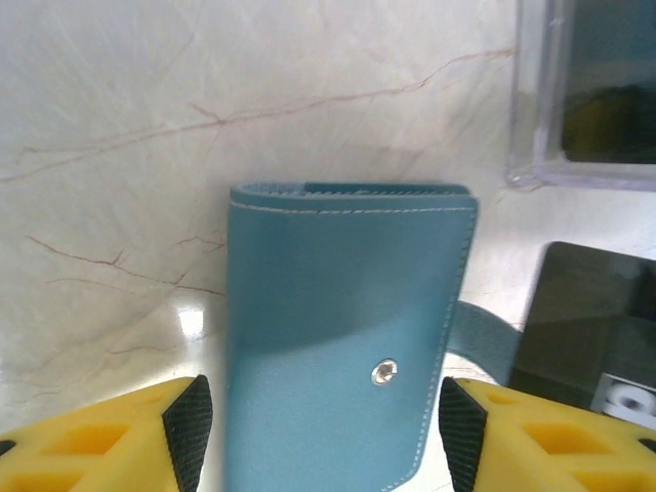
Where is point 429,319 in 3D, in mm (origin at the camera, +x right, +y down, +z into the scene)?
(32, 21, 119)

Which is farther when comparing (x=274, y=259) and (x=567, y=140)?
(x=567, y=140)

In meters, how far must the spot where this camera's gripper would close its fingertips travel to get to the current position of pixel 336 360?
0.017

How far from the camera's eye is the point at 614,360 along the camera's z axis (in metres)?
0.090

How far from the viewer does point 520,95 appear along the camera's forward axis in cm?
13.5

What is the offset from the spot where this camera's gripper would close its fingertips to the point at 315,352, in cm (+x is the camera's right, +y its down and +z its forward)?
(-0.3, -0.8, 1.1)

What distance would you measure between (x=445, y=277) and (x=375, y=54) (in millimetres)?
64

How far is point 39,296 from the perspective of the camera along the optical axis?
83 mm

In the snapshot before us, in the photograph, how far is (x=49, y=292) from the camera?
8.4 cm

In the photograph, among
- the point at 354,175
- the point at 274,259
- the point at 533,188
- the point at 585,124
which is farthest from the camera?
the point at 533,188

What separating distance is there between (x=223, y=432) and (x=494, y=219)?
117mm

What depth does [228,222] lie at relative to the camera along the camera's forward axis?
9.3 centimetres

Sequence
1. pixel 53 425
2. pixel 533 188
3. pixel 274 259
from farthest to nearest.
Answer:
1. pixel 533 188
2. pixel 274 259
3. pixel 53 425

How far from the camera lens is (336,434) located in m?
0.119

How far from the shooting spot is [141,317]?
0.313ft

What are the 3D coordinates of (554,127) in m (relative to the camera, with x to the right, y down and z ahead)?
(0.083, -0.043, 0.143)

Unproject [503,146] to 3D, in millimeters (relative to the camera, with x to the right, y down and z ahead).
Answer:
(63, -35, 139)

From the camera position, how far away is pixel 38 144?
76mm

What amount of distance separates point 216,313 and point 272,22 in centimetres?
7.1

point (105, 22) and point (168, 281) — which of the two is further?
point (168, 281)

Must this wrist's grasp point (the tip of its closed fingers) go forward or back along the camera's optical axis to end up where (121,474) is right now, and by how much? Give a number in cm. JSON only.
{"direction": "back", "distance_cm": 3.7}

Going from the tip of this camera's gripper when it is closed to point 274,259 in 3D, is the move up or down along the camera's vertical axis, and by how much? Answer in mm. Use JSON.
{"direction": "up", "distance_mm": 32}

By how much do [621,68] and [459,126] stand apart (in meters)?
0.049

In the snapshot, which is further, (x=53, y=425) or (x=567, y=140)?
(x=567, y=140)

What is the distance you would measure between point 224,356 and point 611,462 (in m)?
0.086

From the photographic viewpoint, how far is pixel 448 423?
0.288 feet

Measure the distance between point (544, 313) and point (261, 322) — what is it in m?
0.068
